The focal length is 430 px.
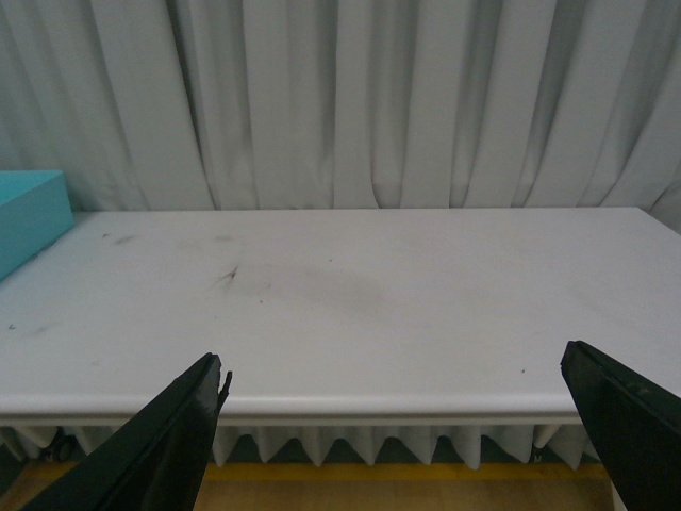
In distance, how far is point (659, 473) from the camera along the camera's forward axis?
73mm

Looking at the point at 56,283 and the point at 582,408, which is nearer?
the point at 582,408

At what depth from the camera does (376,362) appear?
46.5 cm

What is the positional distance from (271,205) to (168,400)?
2.150 feet

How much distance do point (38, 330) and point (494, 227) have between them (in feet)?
2.252

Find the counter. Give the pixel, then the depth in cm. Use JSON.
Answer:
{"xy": [351, 309], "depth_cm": 53.9}

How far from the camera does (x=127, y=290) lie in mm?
580

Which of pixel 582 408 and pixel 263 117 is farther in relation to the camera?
pixel 263 117

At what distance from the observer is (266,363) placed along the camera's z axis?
465 millimetres

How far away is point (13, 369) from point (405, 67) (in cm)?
63.8

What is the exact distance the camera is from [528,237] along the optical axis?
0.709m

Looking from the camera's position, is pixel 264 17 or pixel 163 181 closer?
pixel 264 17

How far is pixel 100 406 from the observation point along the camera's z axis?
41.7 cm

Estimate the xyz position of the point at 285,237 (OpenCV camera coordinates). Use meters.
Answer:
(-0.090, -0.037, 0.690)

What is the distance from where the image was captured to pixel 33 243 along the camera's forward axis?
63.9 centimetres

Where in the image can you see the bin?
(27, 218)

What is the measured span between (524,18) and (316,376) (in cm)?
55.0

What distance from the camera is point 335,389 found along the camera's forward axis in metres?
0.437

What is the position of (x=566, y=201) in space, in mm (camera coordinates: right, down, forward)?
(390, -102, 727)
